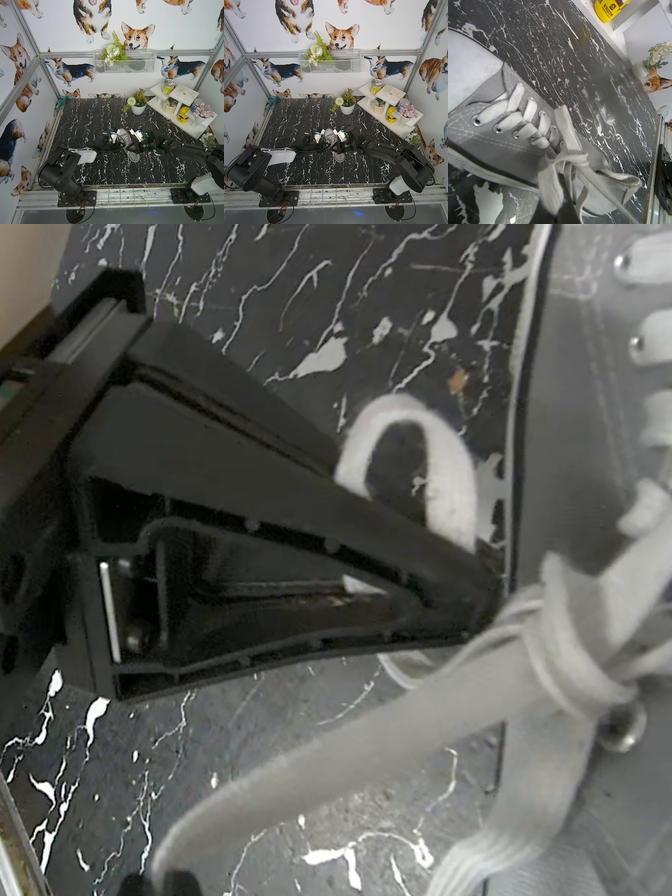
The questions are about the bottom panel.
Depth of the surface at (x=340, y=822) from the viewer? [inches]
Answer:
8.0 inches.
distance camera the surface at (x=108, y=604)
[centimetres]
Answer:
11.9 centimetres.
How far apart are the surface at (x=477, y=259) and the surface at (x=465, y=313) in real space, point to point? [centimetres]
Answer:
1.5 centimetres.
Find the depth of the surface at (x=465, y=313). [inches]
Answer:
8.2 inches.
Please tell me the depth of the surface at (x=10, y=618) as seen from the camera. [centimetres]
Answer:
9.3 centimetres.
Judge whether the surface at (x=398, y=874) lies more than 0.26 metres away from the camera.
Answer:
No.
